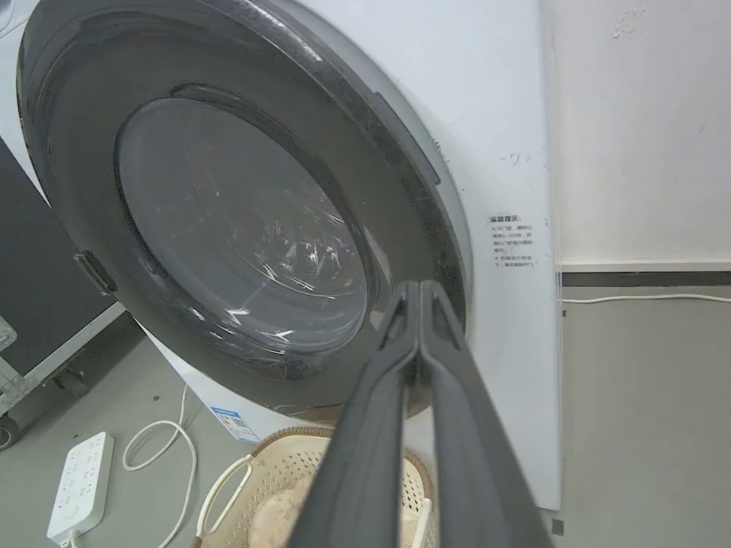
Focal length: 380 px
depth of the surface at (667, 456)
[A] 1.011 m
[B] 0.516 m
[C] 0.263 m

B

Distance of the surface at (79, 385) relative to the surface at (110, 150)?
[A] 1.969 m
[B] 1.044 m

B

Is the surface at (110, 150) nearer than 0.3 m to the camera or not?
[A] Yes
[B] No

B

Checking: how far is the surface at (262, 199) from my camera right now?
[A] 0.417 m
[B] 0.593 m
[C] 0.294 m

A

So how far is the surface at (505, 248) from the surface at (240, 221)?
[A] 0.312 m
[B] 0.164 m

A

